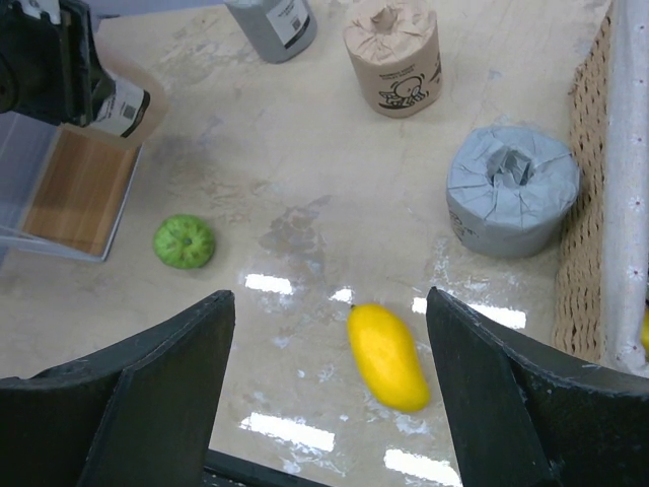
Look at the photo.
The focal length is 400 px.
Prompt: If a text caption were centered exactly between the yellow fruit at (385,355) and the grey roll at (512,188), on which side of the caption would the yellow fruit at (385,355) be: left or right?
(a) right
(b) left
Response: b

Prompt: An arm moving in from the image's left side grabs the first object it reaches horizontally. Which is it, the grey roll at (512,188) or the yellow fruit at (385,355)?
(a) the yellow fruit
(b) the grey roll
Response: a

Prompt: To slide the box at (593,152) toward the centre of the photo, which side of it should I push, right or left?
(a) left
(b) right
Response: b

